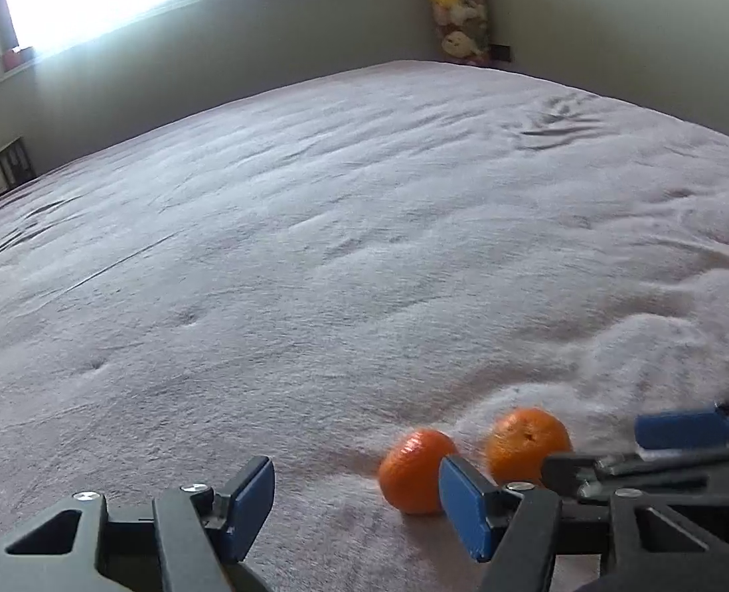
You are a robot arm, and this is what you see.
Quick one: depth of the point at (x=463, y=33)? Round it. The depth is 219 cm.
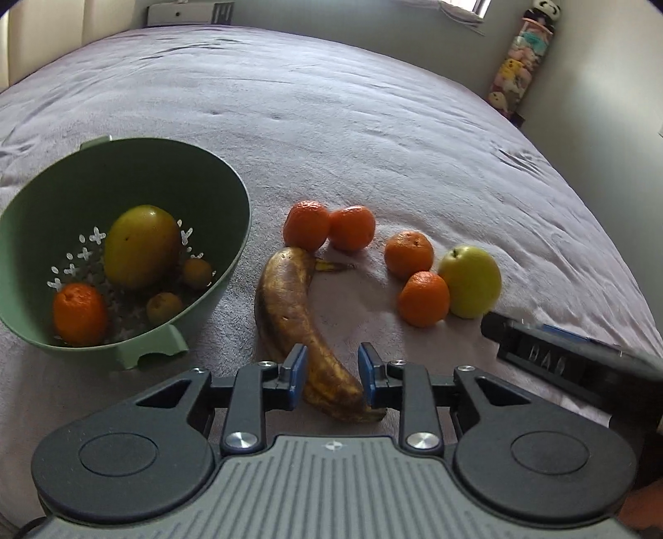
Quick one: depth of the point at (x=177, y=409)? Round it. The depth is 7 cm.
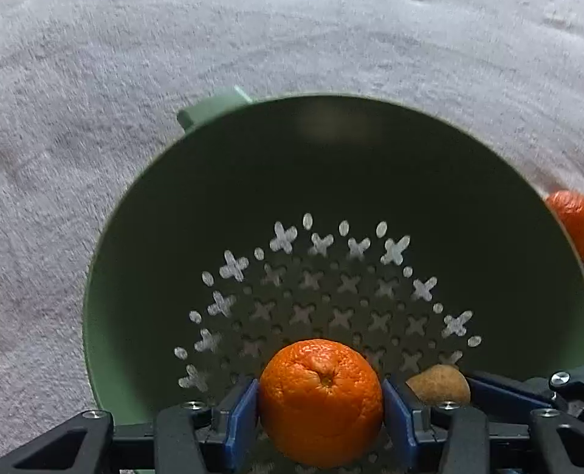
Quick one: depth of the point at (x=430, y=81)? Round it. The depth is 33 cm.
